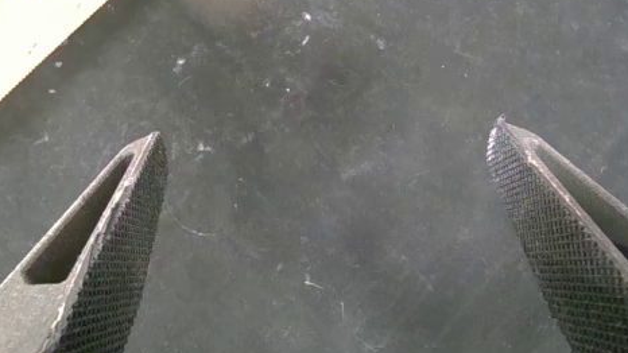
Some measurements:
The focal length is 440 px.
The distance from the camera to the point at (x=223, y=313) comes out to 257 millimetres.
The point at (x=228, y=51) is at a depth of 271 millimetres.
Along the camera's viewing axis, the point at (x=10, y=146) is 258 millimetres out.
The point at (x=444, y=144) lies at roughly 271 millimetres from the camera.
The camera sees the point at (x=466, y=298) at a depth of 264 millimetres.
